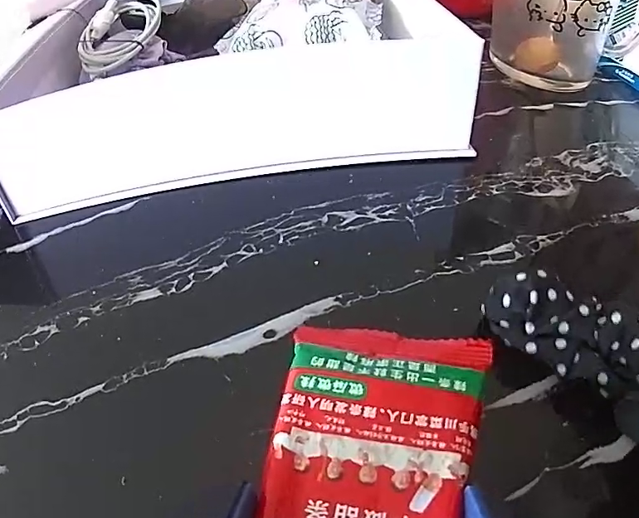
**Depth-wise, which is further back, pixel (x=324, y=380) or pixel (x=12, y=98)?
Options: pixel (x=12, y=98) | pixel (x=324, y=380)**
pixel (x=12, y=98)

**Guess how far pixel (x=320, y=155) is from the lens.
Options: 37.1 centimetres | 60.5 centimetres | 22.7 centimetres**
22.7 centimetres

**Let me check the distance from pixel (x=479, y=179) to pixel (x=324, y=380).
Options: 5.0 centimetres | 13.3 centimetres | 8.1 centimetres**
13.3 centimetres

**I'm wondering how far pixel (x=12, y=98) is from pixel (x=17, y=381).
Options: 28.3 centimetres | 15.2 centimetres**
15.2 centimetres

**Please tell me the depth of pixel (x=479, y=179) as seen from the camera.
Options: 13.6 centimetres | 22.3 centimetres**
22.3 centimetres

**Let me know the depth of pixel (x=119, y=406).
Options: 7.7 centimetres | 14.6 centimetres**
14.6 centimetres

